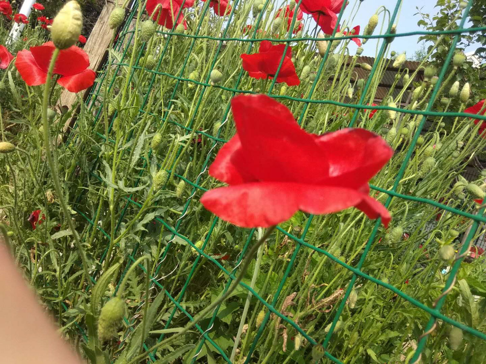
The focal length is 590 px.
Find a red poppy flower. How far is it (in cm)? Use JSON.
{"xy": [291, 167], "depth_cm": 21.2}
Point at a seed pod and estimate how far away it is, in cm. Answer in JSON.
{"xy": [110, 318], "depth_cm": 28.8}
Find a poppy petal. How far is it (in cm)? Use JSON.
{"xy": [282, 202], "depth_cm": 19.8}
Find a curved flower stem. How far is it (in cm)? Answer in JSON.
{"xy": [54, 166], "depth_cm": 27.8}
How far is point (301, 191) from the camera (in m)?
0.204
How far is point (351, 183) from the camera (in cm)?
20.6
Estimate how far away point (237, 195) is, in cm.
20.3
